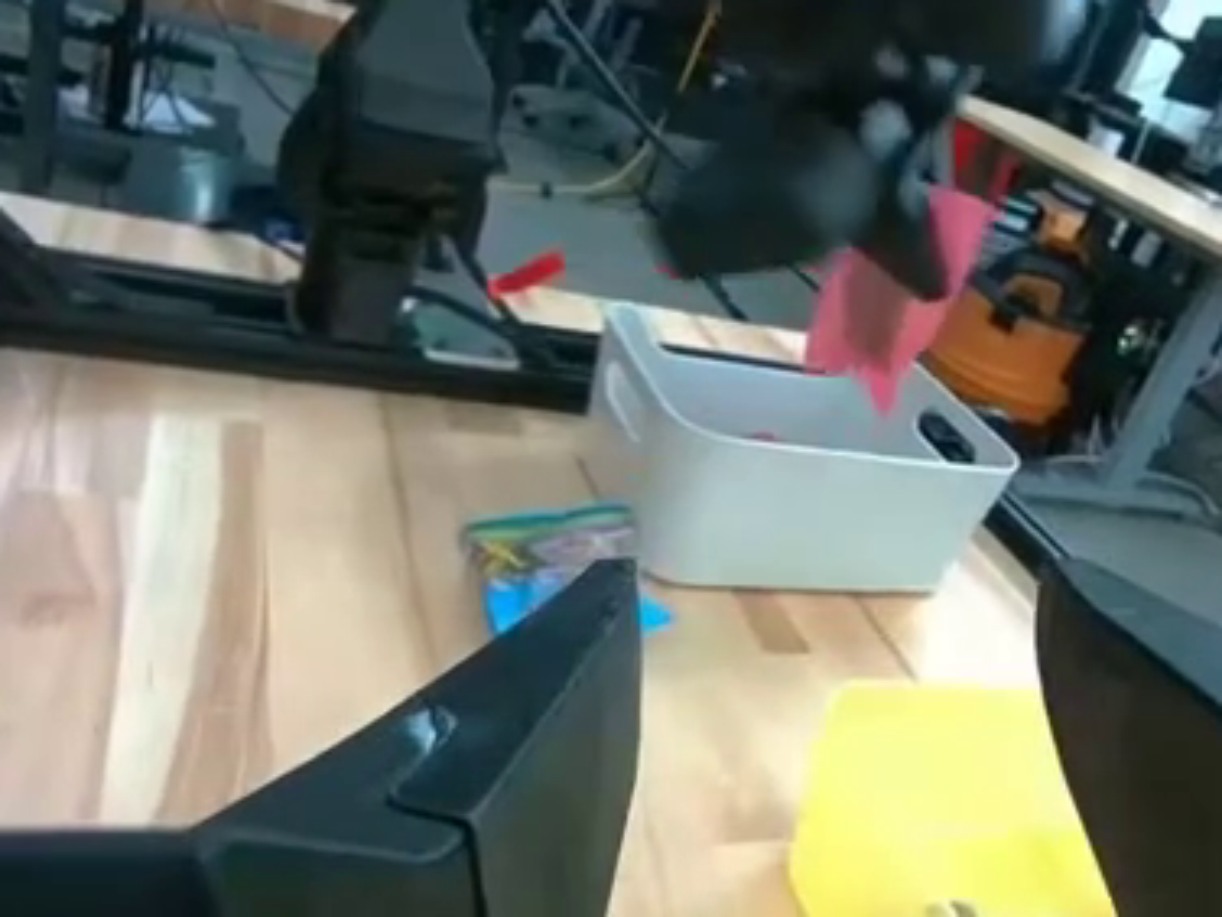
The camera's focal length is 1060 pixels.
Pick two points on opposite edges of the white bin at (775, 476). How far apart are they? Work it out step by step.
Real span ≈ 19.5 cm
Edges: (592, 429), (982, 516)
Span in pixels = sqrt((982 - 592)^2 + (516 - 429)^2) = 400 px
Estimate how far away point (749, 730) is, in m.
0.407
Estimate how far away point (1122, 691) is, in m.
0.090
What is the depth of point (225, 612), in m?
0.367
